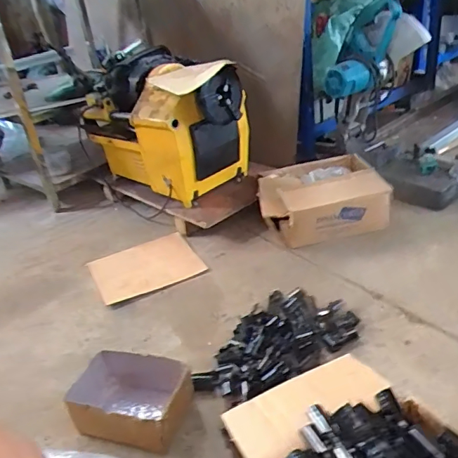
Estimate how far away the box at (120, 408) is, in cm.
91.7
